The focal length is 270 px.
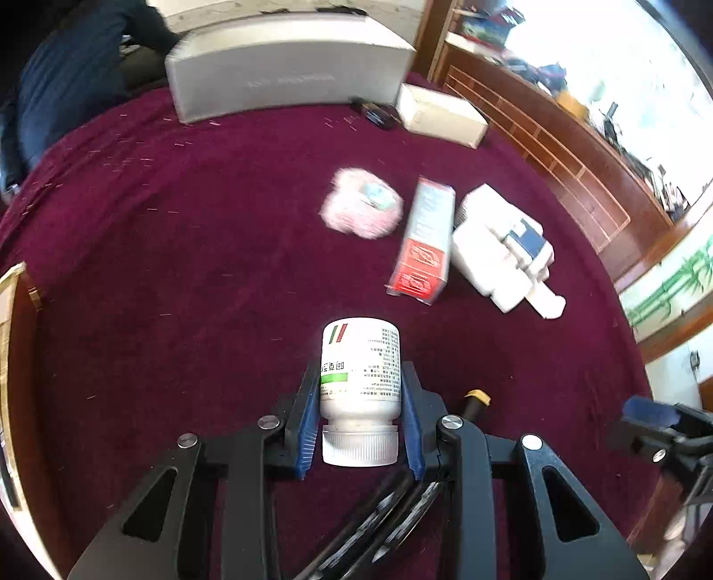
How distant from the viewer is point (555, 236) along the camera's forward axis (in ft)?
0.797

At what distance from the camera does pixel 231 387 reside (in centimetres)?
13.2

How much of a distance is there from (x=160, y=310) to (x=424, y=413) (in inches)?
6.39

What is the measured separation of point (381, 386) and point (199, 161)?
0.260m

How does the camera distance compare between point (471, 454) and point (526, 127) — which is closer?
point (471, 454)

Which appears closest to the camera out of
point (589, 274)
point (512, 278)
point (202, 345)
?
point (202, 345)

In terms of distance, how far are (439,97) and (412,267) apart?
0.975 feet

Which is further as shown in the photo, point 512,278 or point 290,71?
point 290,71

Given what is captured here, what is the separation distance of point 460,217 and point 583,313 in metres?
0.159

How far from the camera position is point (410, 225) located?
173mm

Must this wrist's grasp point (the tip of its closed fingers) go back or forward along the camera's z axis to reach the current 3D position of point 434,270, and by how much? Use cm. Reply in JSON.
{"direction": "forward", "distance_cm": 2.7}

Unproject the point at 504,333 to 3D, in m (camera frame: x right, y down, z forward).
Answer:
(0.105, 0.024, 0.173)

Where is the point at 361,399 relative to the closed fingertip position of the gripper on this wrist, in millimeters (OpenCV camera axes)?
(2, 2, -35)

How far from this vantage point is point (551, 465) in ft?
0.166

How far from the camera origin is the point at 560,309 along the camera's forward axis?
186 millimetres

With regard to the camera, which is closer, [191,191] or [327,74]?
[191,191]

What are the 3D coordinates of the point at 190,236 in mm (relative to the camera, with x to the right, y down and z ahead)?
(-122, -46, 171)

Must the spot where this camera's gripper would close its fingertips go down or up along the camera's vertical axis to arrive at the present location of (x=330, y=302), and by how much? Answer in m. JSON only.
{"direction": "up", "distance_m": 0.033}

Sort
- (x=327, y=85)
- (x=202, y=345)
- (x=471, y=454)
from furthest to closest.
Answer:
(x=327, y=85) > (x=202, y=345) > (x=471, y=454)

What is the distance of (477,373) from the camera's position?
156 mm

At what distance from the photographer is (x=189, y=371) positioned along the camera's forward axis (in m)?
0.130

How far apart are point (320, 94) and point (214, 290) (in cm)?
29.2

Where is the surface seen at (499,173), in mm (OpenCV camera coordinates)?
(177, -156, 280)

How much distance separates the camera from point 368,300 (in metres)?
0.169

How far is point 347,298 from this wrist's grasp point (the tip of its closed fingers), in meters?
0.051

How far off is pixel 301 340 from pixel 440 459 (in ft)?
0.340

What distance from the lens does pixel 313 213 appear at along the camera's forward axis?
19.7cm
